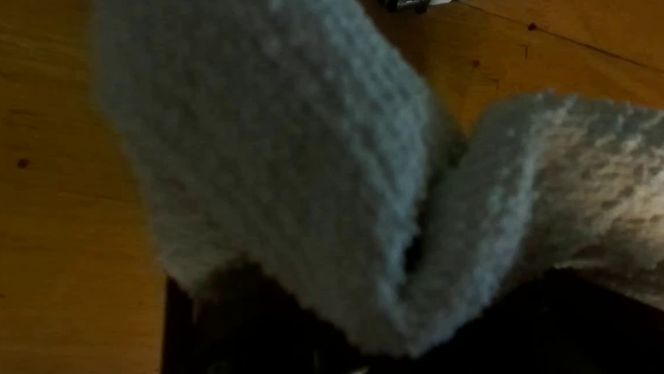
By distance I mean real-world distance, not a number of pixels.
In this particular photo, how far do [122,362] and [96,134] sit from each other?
0.384ft

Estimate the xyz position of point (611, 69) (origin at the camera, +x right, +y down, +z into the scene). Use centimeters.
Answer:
(19.0, -7.9, 28.1)

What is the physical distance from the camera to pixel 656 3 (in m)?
0.287

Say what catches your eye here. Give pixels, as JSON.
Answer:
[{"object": "cloth", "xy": [291, 151]}]

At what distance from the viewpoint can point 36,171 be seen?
20.9 centimetres

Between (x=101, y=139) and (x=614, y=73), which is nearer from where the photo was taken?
(x=101, y=139)

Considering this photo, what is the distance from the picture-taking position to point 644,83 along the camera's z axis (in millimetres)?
288

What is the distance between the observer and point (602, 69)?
0.918ft

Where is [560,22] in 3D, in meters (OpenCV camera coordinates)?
(0.149, -0.107, 0.271)

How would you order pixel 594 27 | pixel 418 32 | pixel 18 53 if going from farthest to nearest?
pixel 594 27, pixel 418 32, pixel 18 53

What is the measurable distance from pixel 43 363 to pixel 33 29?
0.162 meters

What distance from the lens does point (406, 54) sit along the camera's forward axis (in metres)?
0.248

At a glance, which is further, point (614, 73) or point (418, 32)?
point (614, 73)

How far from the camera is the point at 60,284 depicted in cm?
21.4

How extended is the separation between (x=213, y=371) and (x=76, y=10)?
20.1 centimetres

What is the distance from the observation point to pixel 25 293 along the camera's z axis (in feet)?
0.692

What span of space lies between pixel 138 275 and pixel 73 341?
4.4 centimetres

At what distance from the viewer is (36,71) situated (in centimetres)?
20.7
